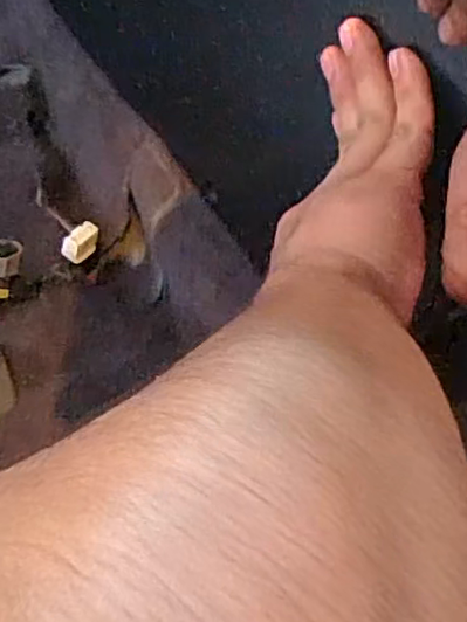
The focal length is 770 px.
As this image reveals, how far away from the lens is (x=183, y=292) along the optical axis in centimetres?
58.5

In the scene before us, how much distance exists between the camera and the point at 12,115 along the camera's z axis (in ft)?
2.413

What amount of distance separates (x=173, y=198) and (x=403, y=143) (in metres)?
0.300

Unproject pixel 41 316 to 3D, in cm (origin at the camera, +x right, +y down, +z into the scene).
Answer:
(-15.2, 0.4, 60.5)

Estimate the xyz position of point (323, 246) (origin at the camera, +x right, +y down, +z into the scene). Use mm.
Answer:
(31, -22, 261)

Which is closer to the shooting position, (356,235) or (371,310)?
(371,310)

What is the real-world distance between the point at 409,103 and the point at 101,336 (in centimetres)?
35.1

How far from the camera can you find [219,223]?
0.568 metres

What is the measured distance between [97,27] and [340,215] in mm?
437

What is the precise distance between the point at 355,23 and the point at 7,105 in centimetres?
50.1

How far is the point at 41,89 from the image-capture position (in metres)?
0.728

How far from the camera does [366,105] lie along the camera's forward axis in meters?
0.321

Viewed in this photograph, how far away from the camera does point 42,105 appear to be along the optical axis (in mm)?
723

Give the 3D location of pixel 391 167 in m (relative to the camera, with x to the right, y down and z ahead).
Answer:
(0.060, -0.054, 0.289)

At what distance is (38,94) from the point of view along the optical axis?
72.4cm

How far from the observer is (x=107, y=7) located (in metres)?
0.614

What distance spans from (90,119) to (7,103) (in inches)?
4.78

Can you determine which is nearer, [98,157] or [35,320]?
[35,320]

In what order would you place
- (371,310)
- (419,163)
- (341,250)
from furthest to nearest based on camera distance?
(419,163) > (341,250) > (371,310)

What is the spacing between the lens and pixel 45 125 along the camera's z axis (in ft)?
2.346

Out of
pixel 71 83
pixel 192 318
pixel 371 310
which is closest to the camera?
pixel 371 310

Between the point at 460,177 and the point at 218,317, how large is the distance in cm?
31.2
